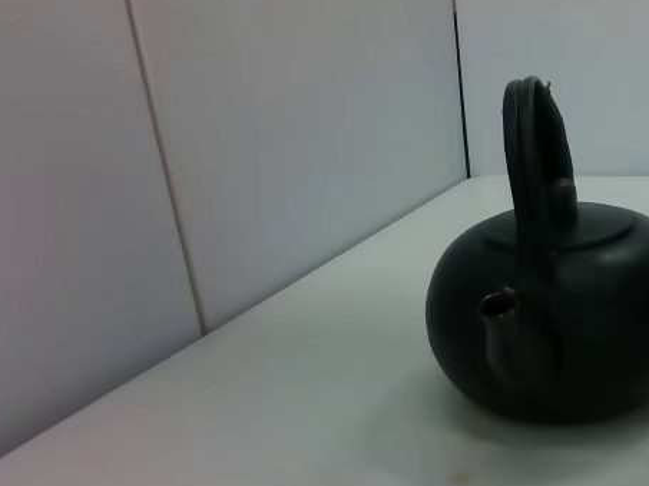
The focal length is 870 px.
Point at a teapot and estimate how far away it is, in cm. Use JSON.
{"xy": [565, 300], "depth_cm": 37.8}
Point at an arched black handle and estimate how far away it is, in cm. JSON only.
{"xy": [539, 164], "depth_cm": 38.0}
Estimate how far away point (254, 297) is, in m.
0.614
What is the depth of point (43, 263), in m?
0.463
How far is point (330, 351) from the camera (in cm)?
52.5
